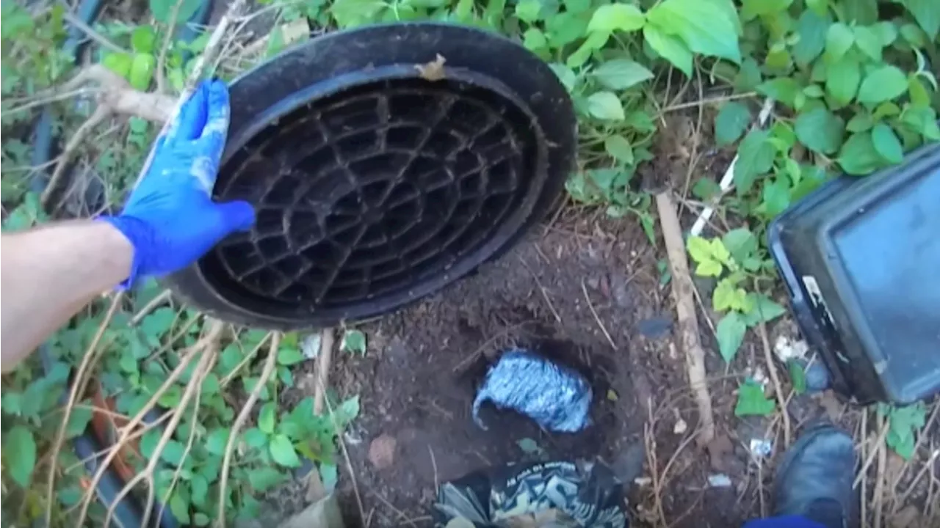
The length of the black manhole cover at (381,172) is about 1.6 feet.
Setting the wooden stick at (687,313) against the blue plastic wrapped package at (537,391), the bigger one is the wooden stick.
The distance from the camera to the black manhole cover at (381,172) is 5.1 feet.
